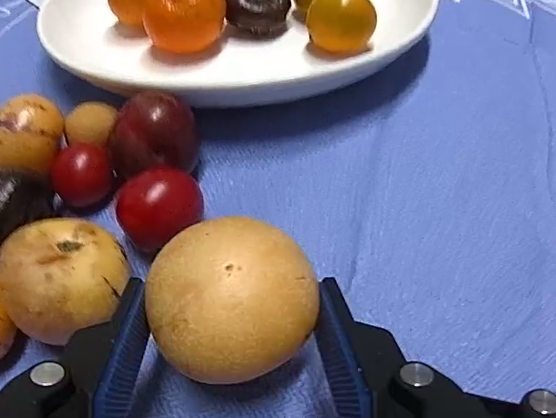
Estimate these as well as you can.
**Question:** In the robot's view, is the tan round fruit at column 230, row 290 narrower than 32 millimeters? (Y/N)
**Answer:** N.

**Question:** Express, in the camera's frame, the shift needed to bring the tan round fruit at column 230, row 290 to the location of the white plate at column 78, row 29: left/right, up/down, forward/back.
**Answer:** 103 millimeters to the left / 127 millimeters up / 177 millimeters forward.

